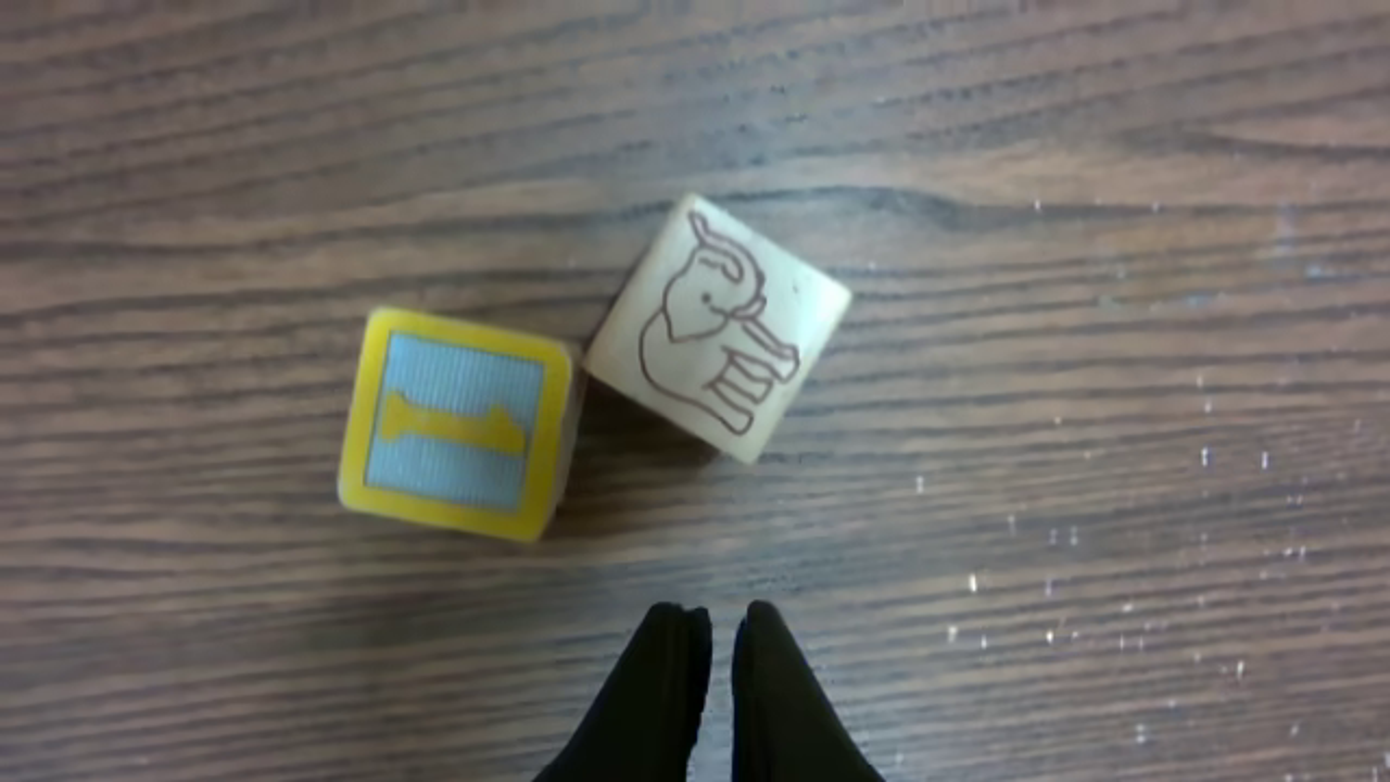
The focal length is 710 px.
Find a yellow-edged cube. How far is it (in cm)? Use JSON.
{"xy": [470, 389], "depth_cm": 10.2}
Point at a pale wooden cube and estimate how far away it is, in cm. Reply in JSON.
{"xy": [726, 313], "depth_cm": 10.3}
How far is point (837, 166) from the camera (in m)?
0.133
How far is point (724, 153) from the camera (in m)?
0.132
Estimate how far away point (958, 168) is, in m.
0.135
